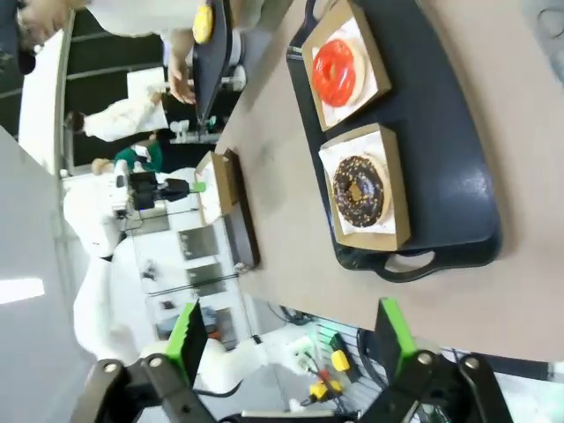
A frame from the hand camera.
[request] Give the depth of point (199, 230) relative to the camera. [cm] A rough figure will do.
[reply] 421
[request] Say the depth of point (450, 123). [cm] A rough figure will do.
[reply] 28
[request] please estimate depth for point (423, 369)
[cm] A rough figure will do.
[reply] 8
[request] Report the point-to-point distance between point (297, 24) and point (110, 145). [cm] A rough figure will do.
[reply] 412
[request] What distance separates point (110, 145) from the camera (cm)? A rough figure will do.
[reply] 380
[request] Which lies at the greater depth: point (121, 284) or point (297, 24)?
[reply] point (121, 284)
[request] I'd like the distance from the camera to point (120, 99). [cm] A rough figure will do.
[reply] 366
